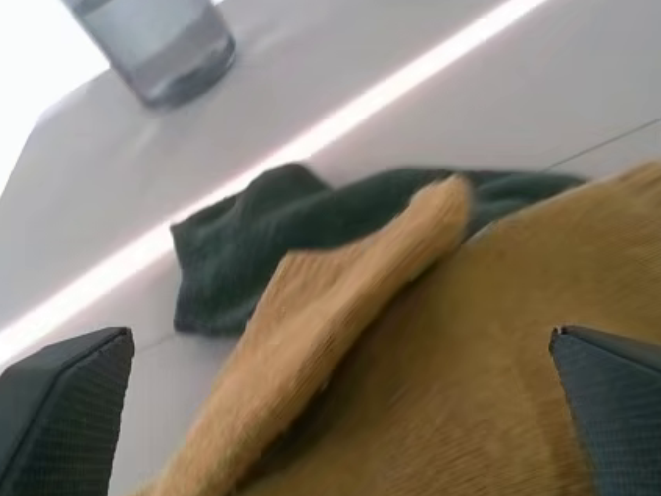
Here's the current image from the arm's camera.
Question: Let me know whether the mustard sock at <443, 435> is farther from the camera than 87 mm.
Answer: Yes

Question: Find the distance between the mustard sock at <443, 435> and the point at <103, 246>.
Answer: 279 mm

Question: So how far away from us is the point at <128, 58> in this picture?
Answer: 446 mm

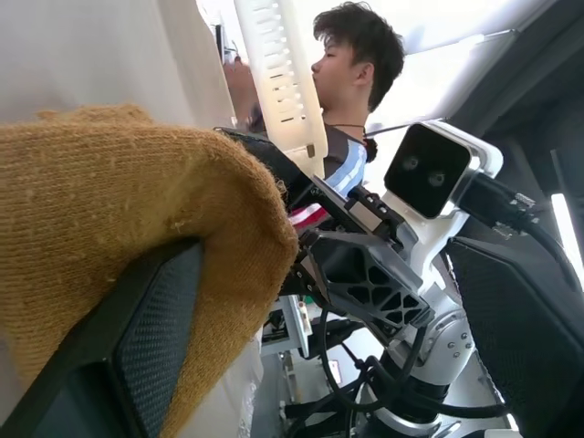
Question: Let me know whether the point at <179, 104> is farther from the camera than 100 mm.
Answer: Yes

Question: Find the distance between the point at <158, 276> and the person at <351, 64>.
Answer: 897 mm

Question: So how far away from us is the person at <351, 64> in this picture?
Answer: 859 mm

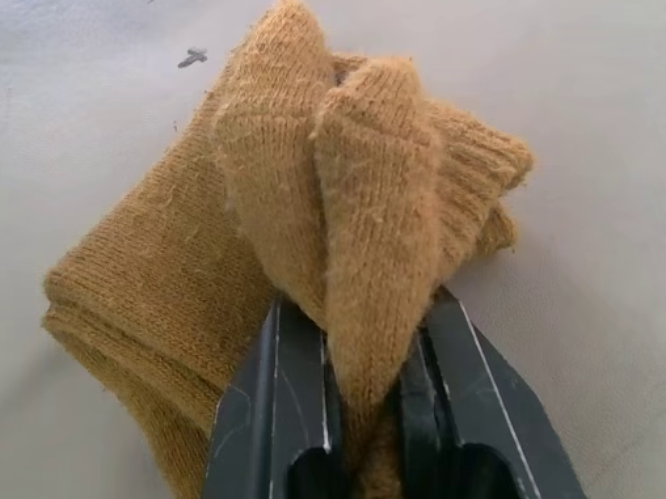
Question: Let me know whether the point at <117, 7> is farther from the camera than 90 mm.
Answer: Yes

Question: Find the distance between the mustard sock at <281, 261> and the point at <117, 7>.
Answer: 167 mm

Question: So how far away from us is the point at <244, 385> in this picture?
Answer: 63 mm

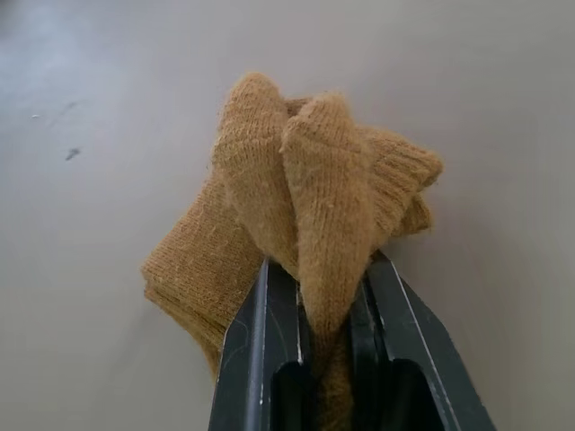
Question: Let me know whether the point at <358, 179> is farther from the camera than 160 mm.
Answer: No

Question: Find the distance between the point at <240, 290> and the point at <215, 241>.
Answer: 15 mm

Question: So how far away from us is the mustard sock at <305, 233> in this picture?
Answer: 66 mm

